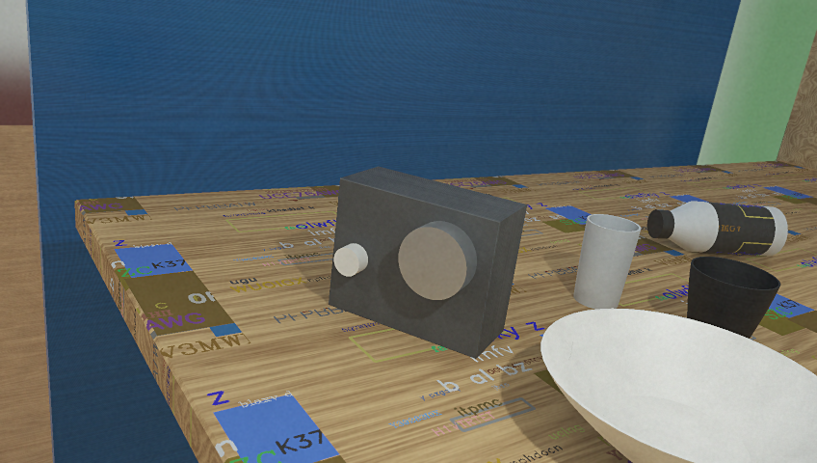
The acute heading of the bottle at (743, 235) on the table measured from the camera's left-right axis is 10 deg.
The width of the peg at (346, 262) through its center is 20 millimeters.
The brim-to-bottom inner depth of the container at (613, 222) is 61 millimeters.
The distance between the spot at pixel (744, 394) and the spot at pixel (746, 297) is 87 millimeters.
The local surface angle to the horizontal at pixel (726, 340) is 53 deg.
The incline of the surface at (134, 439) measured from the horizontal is 90 deg.
